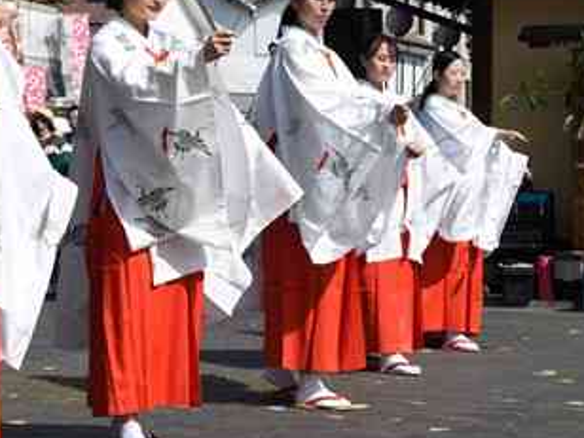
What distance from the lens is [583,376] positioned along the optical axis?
37.9 ft

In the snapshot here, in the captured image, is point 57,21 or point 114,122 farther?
point 57,21

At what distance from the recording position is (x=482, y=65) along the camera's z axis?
18808 millimetres

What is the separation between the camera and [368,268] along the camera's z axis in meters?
10.9

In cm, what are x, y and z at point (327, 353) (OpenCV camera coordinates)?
(17, 65, 980)

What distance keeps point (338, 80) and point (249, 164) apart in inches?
68.3

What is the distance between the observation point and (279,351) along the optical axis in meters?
9.84

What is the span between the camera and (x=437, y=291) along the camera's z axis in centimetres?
1324

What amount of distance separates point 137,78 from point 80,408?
2.43 m

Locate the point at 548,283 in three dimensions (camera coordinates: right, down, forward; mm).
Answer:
(2229, 556, 17695)

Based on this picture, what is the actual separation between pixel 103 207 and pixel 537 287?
33.2 ft

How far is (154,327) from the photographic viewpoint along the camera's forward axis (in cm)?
805

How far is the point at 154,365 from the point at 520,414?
7.70ft

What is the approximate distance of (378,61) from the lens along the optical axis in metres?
11.1

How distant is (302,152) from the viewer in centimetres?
1012

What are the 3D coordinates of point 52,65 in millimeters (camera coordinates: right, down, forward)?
(-5144, -3290, 42925)

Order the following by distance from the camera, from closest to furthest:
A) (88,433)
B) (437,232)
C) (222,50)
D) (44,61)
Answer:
(222,50), (88,433), (437,232), (44,61)

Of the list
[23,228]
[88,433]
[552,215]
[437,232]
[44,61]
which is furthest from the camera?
[44,61]

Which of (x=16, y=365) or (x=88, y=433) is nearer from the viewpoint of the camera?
(x=16, y=365)

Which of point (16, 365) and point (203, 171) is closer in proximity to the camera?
point (16, 365)

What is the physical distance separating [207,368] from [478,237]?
270cm

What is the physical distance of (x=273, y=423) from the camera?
364 inches

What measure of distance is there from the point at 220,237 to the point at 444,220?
17.3ft
